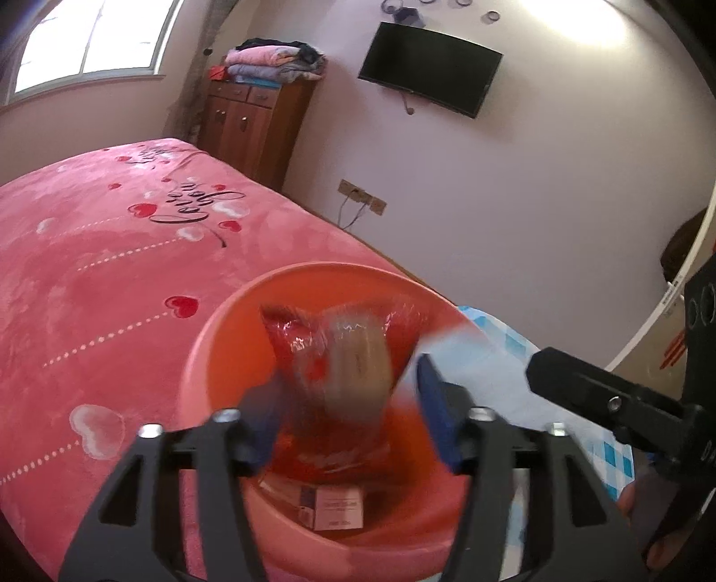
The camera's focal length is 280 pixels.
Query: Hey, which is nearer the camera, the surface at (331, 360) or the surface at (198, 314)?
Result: the surface at (331, 360)
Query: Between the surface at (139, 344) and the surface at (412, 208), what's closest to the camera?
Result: the surface at (139, 344)
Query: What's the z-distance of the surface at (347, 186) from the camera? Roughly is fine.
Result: 167 cm
